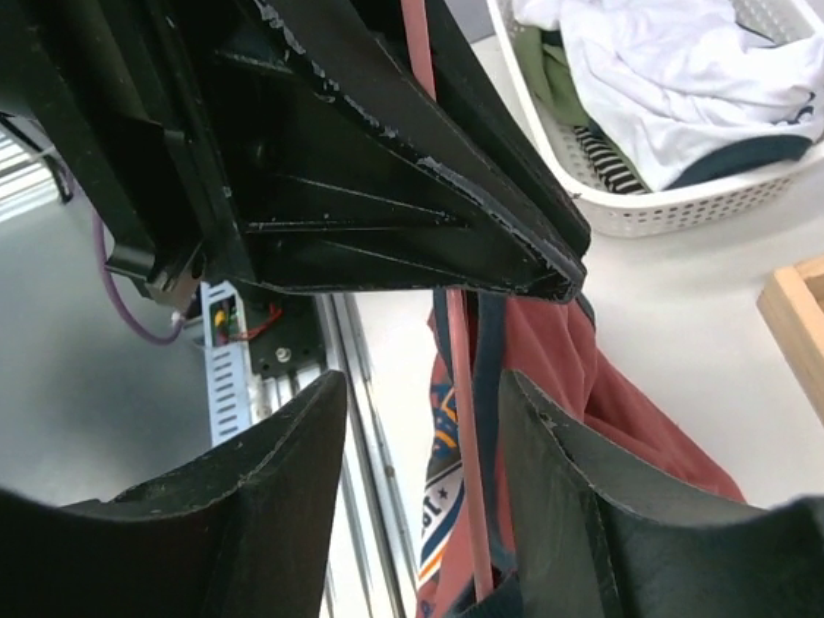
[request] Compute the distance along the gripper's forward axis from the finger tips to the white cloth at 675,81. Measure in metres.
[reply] 0.329
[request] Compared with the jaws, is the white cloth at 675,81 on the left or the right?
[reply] right
